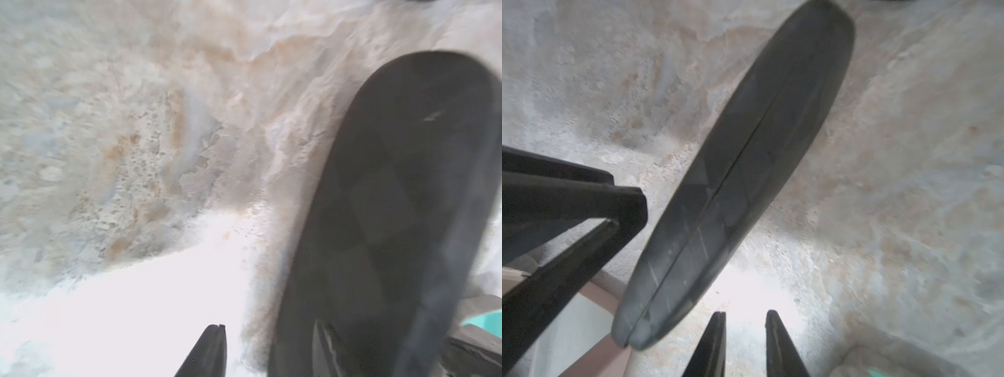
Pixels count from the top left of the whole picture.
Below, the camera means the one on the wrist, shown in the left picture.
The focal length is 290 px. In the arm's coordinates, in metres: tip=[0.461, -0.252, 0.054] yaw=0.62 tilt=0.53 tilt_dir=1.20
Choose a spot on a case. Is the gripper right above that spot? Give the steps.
Case: at (399, 210)
Spot straight below the gripper: (236, 282)
Gap right in the image: about 0.044 m
Gap up in the image: about 0.035 m
Image right, in the arm's axes = (cos(yaw), sin(yaw)) = (cos(0.62), sin(0.62)) = (0.814, 0.581)
Image up, in the arm's axes = (-sin(yaw), cos(yaw)) = (-0.581, 0.814)
Move = gap right * image right + gap up * image up = 0.044 * (0.814, 0.581) + 0.035 * (-0.581, 0.814) = (0.015, 0.054) m
New position = tip + move = (0.461, -0.252) + (0.015, 0.054) = (0.476, -0.198) m
Distance to move = sqrt(0.015^2 + 0.054^2) = 0.056 m
Lined up (within 0.02 m)? 0.056 >= 0.02, so no
